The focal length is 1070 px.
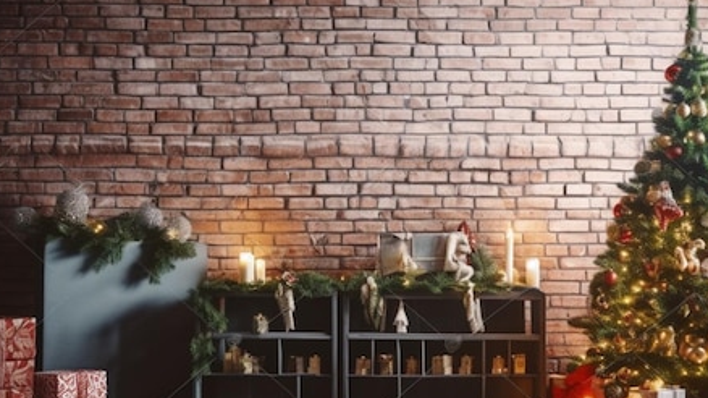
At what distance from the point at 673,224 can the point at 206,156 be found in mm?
2941

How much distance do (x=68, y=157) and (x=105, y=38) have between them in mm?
798

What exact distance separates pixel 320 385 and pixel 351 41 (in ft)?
7.11

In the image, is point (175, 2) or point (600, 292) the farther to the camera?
point (175, 2)

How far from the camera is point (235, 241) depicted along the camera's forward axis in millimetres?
6789

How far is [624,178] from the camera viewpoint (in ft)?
21.9

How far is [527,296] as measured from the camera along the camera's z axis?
20.1ft

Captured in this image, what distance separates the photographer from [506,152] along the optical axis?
6.71 meters

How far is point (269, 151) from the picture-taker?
681cm

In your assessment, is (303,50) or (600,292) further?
(303,50)

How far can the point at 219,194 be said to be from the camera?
6817 mm

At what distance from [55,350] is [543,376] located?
2.81m

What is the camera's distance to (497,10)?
6.80 m

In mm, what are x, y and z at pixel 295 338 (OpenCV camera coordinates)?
(-346, 822, 6316)

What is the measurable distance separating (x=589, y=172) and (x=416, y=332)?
1.49m

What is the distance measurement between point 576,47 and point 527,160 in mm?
784

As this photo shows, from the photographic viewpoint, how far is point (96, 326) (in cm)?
628

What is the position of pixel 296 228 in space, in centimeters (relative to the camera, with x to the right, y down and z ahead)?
(-36, 19, 677)

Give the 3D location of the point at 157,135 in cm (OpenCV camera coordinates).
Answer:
(-124, -40, 687)

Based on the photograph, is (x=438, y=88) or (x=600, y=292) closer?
(x=600, y=292)

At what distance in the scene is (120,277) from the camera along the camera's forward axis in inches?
248
